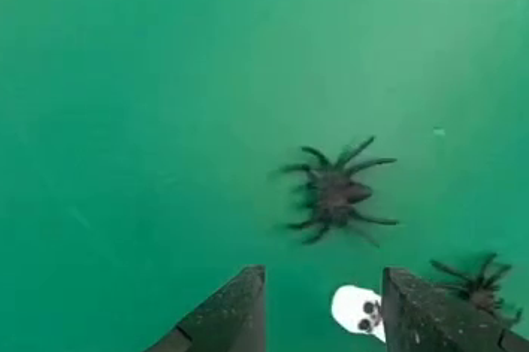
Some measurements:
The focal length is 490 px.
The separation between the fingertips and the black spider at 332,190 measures 1.3 inches.
